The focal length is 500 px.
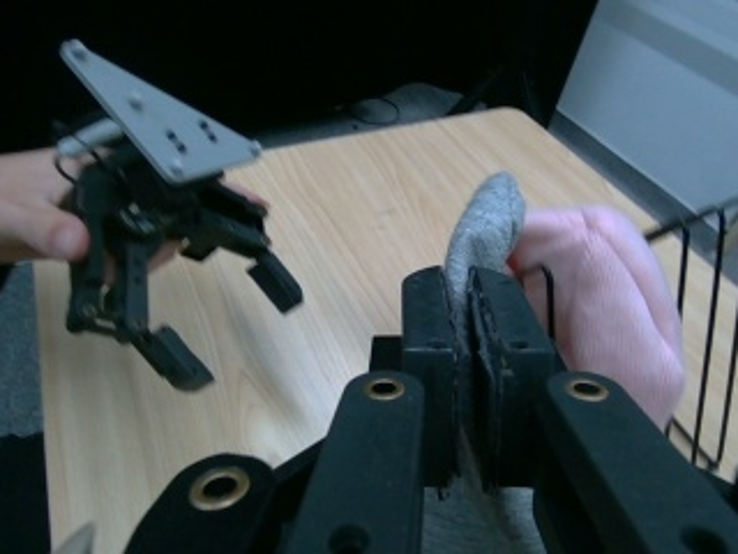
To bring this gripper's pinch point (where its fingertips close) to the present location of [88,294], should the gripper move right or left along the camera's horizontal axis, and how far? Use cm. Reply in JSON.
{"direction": "left", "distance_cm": 15.0}

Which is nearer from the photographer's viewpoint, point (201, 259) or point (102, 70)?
point (102, 70)

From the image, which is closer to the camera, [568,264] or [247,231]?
[568,264]

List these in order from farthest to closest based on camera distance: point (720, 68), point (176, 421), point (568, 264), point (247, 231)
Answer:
point (720, 68) > point (176, 421) > point (247, 231) > point (568, 264)

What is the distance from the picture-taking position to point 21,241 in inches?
10.26

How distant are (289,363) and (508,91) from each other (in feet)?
4.735

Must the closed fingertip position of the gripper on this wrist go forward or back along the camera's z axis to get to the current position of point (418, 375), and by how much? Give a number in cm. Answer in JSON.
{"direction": "back", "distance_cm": 3.3}

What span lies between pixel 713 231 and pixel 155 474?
155.5 cm

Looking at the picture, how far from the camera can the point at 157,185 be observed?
26.4 centimetres

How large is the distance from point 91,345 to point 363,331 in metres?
0.206

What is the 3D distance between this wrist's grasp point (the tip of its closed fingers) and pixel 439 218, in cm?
42.1

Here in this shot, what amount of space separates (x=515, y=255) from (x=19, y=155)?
275mm

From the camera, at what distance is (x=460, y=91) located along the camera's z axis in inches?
73.02

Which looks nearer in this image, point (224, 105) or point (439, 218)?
point (439, 218)

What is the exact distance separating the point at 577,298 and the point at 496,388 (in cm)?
16.5

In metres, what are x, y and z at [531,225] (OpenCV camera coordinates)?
(0.077, -0.024, 0.229)

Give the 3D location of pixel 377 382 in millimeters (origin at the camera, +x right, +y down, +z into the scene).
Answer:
(1, 15, 72)

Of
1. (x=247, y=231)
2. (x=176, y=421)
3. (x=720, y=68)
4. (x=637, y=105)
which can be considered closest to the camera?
(x=247, y=231)

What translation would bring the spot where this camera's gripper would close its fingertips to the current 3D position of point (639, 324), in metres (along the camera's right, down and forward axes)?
(0.103, 0.015, 0.104)

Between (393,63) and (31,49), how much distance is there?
97.5cm

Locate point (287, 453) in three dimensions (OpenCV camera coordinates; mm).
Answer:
(-54, 119, 344)

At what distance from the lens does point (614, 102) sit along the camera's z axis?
61.18 inches

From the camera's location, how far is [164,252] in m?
0.314

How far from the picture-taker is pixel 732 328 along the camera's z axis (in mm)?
437

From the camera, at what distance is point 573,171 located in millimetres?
597

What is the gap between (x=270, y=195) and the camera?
53.5cm

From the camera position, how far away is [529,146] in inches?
24.88
